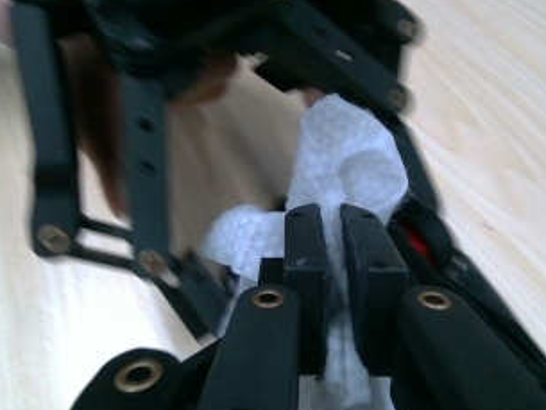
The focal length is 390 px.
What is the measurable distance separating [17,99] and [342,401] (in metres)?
0.213

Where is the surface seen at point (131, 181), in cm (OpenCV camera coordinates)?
(-3.4, -0.6, 9.4)

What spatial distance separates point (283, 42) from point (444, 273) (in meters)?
0.076

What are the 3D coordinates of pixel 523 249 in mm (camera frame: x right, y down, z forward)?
(104, 18, 155)

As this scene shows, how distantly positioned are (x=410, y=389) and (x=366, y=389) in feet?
0.035

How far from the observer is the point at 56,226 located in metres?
0.090

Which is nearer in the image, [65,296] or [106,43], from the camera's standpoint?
[106,43]

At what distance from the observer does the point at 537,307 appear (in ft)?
0.467

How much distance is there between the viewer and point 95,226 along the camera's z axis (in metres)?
0.095

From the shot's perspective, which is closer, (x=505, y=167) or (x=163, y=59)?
(x=163, y=59)

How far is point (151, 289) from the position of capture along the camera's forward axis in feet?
0.482

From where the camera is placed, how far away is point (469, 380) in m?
0.047

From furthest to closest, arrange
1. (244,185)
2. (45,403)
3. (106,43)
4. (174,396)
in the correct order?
(244,185), (45,403), (106,43), (174,396)

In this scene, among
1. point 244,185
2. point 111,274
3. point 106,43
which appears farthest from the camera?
point 244,185

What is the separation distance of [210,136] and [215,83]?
0.048m

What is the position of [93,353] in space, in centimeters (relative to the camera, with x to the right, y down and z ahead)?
(-6.1, 5.1, 13.5)

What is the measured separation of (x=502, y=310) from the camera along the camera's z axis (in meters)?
0.086

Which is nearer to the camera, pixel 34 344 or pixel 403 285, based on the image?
pixel 403 285

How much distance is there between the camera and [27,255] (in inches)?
6.09

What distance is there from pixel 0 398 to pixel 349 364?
12.0 cm

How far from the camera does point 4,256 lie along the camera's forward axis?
154mm

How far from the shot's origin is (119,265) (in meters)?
0.100

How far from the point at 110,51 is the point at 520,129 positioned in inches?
7.58
